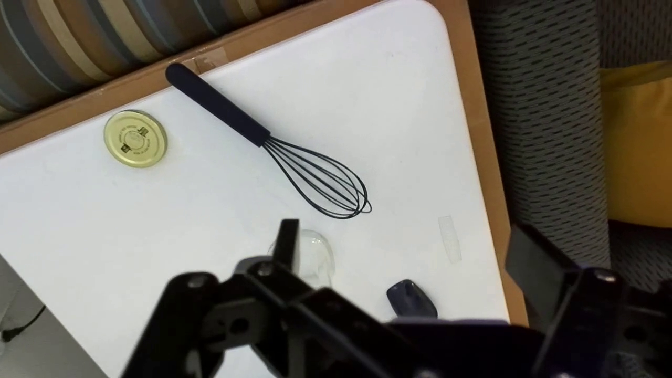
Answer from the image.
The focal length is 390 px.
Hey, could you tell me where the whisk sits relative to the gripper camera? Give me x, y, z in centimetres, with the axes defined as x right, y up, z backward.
(-1.0, 0.8, -46.8)

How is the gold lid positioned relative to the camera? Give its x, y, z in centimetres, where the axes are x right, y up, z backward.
(-22.6, 6.6, -43.1)

